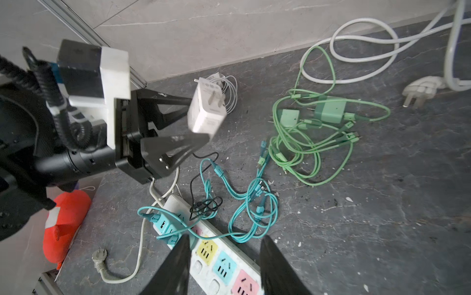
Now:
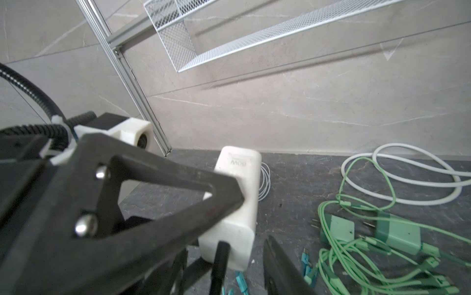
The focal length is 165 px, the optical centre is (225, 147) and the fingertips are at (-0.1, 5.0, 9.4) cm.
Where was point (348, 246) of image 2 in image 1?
[291, 130]
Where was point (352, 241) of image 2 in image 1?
[295, 125]
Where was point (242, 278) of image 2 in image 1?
[218, 169]
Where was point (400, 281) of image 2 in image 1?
[322, 143]
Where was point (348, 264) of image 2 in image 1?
[289, 142]
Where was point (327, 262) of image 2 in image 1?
[275, 144]
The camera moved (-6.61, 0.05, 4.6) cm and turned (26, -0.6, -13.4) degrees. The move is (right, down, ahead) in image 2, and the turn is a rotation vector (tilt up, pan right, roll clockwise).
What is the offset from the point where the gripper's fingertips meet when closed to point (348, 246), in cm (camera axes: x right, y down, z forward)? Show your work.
In image 1: (291, 130)
Lens distortion: small
Without the rotation = (291, 130) rotated by (-26, 0.6, 13.4) degrees = (292, 225)
Disparity in x = 292 - 348 = -56 px
Pixels from centre = 292 - 225 = 67 px
Depth = (focal length * move right - pixels from centre * move ahead) / disparity = (165 * (-6.61) - 67 * 4.6) / (-56) = (-1090.65 - 308.2) / (-56) = -1398.85 / (-56) = 25.0 cm
Right of the camera ≈ 18.8 cm
Down from the camera ≈ 14.1 cm
From the fingertips = (right, down, depth) - fingertips = (18.8, 14.1, 25.0) - (-0.1, 5.0, 9.4) = (18.9, 9.1, 15.6) cm
Would closing now pinch that exact spot? no
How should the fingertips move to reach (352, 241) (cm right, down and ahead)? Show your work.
In image 1: (295, 125)
Lens distortion: small
Without the rotation = (295, 125) rotated by (-26, 0.6, 13.4) degrees = (296, 220)
Disparity in x = 296 - 352 = -56 px
Pixels from centre = 296 - 225 = 71 px
Depth = (focal length * move right - pixels from centre * move ahead) / disparity = (165 * (-6.61) - 71 * 4.6) / (-56) = (-1090.65 - 326.6) / (-56) = -1417.25 / (-56) = 25.3 cm
Right of the camera ≈ 19.5 cm
Down from the camera ≈ 13.4 cm
From the fingertips = (right, down, depth) - fingertips = (19.5, 13.4, 25.3) - (-0.1, 5.0, 9.4) = (19.6, 8.4, 15.9) cm
Would closing now pinch that exact spot? no
